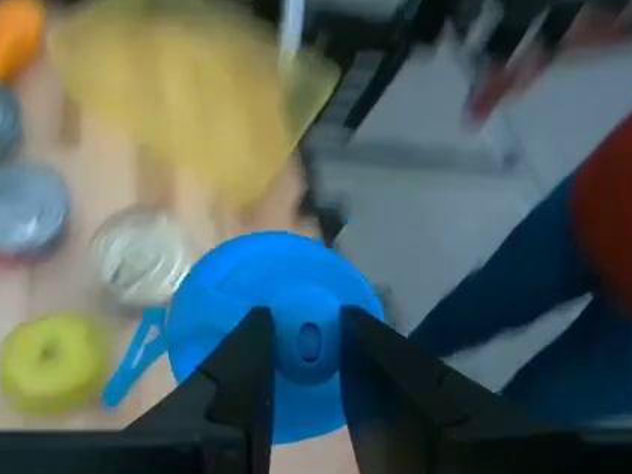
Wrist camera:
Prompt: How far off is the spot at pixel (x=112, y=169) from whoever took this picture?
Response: 464 millimeters

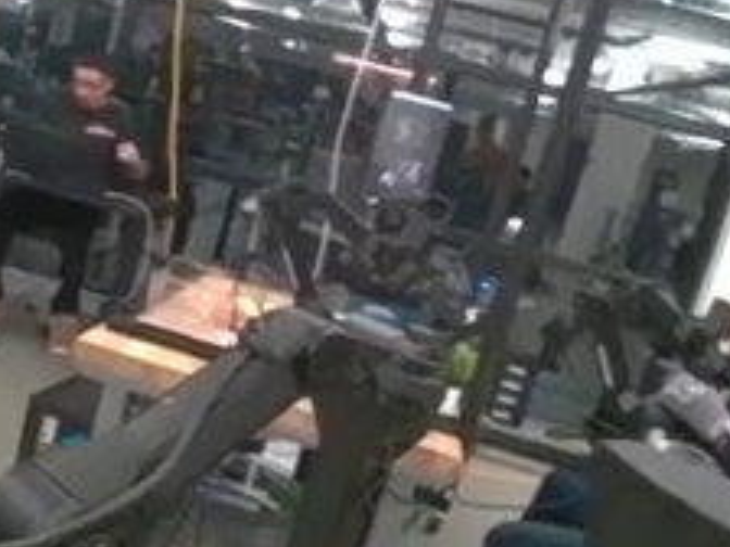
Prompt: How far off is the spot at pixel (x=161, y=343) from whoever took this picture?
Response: 2153 millimeters

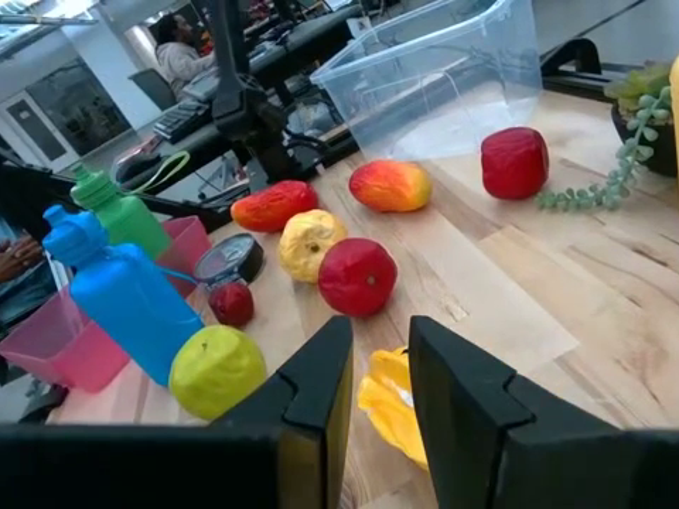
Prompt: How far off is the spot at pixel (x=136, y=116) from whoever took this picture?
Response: 5209 millimeters

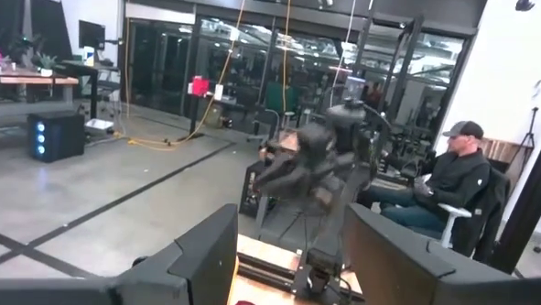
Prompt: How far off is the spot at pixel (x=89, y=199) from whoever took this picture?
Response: 2674 millimeters

